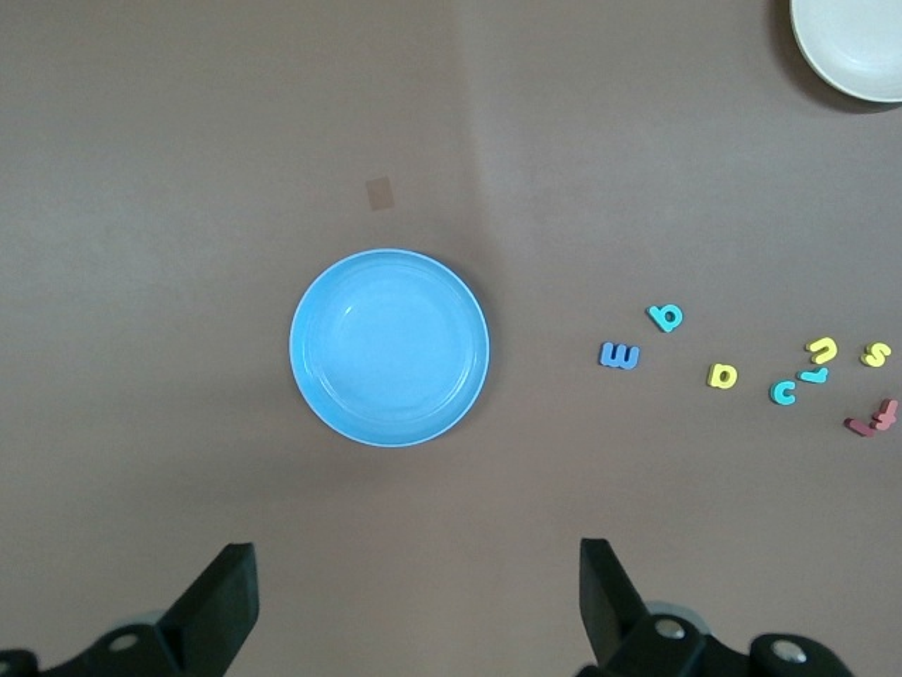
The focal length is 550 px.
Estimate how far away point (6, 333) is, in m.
0.572
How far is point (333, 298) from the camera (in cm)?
54.9
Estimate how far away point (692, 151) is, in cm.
53.1
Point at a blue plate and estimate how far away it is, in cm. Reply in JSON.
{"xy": [389, 332], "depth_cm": 55.8}
